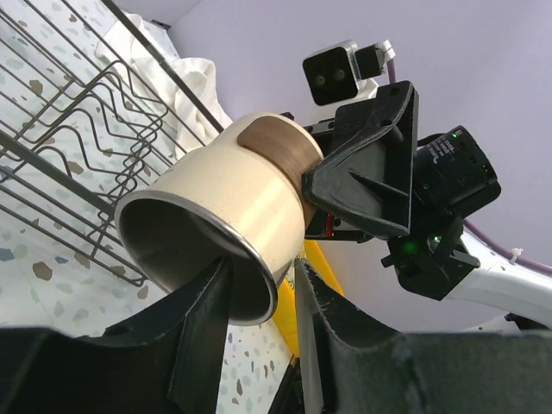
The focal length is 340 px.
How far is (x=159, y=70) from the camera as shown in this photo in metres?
0.549

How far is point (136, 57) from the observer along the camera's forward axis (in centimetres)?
56.1

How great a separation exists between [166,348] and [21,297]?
0.301 metres

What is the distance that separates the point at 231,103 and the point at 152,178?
0.378m

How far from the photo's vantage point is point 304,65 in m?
0.271

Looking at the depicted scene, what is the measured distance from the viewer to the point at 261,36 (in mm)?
742

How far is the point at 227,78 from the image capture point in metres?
0.785

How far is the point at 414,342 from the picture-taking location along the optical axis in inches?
1.29

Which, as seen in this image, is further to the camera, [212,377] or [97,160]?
[97,160]

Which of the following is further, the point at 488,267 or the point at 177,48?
the point at 177,48

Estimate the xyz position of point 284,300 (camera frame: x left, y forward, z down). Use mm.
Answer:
(-5, 578, 156)

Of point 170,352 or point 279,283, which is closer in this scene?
point 170,352

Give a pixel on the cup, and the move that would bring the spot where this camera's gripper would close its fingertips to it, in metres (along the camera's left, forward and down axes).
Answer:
(234, 198), offset (0.010, -0.020, -0.029)

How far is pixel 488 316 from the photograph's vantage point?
0.721 metres

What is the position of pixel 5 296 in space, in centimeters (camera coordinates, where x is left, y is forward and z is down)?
(22.2, 26.7, 6.9)

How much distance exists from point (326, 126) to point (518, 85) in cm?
56.1

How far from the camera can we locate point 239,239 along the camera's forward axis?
121mm

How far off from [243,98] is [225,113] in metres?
0.054
